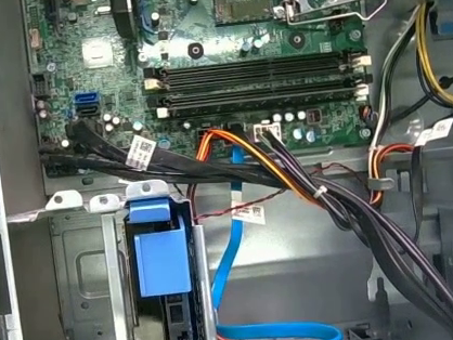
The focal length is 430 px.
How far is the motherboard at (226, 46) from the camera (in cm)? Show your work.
True size ≈ 24.6 cm
Edges: (27, 46), (364, 46)
Size in the image = 364 - 27 = 337 px
Depth = focal length · true size / size in the image = 430 · 24.6 / 337 = 31.4 cm
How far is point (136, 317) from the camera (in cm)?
18.3
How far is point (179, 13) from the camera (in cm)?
31.2
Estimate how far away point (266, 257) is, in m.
0.339
